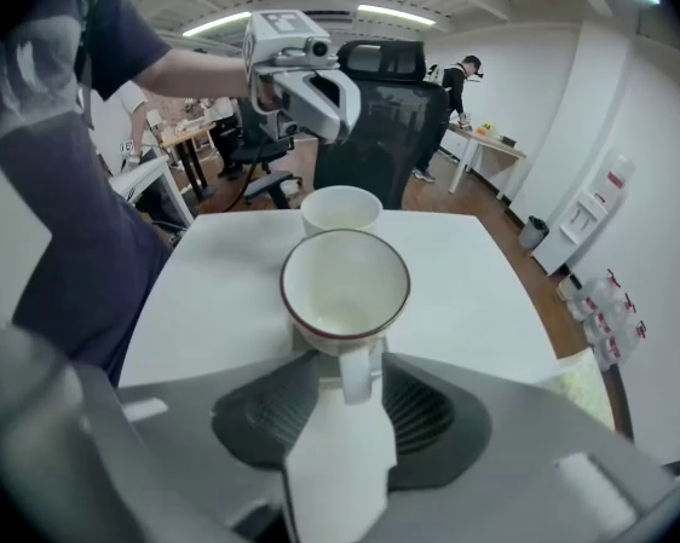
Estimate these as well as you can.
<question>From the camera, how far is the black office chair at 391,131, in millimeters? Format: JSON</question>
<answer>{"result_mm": 532}</answer>
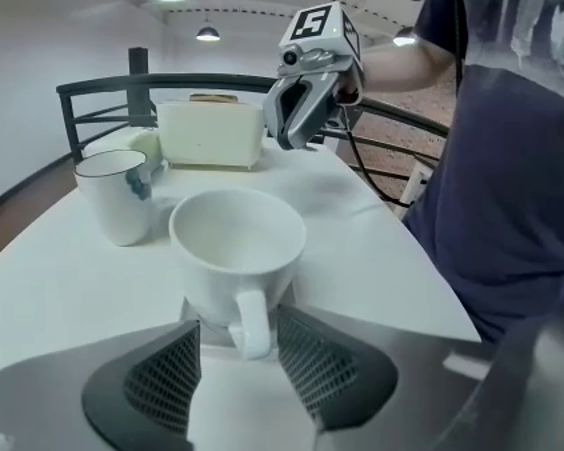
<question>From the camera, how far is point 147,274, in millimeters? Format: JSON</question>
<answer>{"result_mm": 172}</answer>
